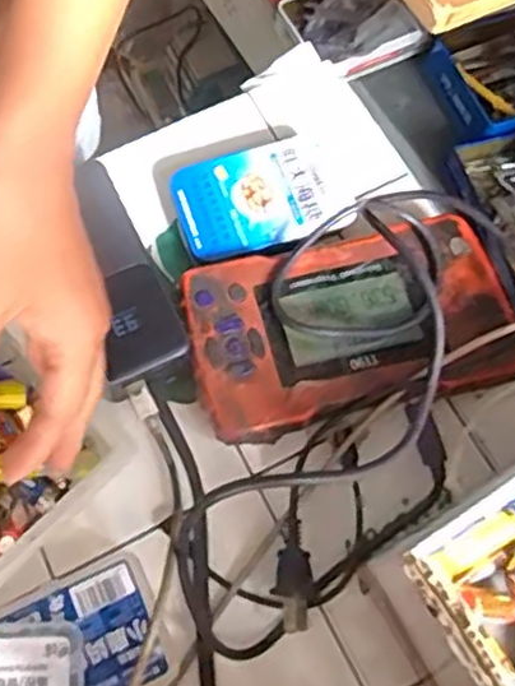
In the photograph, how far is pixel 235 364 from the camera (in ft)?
1.421

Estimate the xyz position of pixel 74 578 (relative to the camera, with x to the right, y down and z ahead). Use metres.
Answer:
(-0.092, 0.113, 0.406)

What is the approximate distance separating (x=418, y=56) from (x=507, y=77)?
0.076m

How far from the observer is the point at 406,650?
17.29 inches

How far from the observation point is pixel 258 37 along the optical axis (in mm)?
741

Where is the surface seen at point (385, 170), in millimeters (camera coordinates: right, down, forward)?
(79, -111, 501)

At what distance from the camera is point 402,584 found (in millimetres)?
404

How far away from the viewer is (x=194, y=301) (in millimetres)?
441

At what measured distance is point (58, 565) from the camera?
1.412 feet

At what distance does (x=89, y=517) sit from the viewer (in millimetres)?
438

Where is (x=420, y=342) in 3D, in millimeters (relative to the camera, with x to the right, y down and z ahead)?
(83, -4, 441)

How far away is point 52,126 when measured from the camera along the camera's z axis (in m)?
0.258

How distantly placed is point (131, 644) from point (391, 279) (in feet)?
0.751

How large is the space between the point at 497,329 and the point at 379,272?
0.218ft

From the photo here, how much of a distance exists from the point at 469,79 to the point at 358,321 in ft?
1.067

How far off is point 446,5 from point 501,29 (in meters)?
0.387

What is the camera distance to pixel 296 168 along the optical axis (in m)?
0.480

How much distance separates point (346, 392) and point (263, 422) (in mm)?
47
